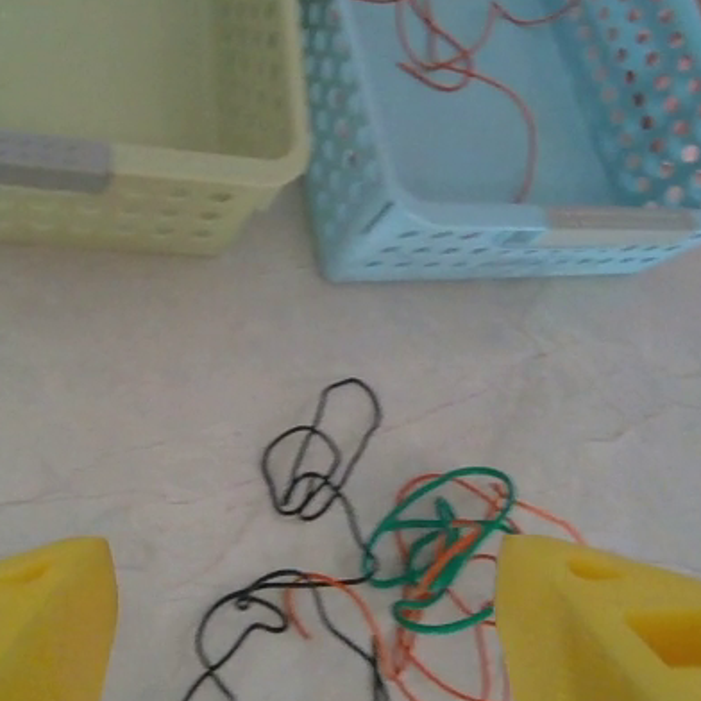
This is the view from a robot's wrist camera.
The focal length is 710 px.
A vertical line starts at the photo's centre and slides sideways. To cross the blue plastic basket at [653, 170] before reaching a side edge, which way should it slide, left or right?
right
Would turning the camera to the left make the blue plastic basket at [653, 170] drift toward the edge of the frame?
yes
